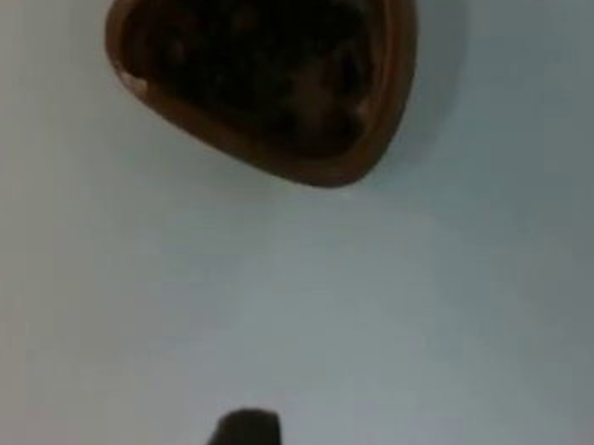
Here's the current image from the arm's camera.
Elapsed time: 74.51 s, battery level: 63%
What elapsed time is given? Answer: 74.51 s
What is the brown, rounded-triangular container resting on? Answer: It is resting on a plain, pale grey-blue surface.
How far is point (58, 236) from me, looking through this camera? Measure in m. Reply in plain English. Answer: I'd estimate 0.340 m.
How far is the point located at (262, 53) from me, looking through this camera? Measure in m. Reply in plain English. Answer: Its depth is about 0.324 m.
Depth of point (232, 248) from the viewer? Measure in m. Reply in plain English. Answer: It's 0.333 m away.
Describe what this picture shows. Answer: A dim, blurry view of a pale surface with a brown, open container with a dark interior at the top and a small dark shape at the bottom edge.
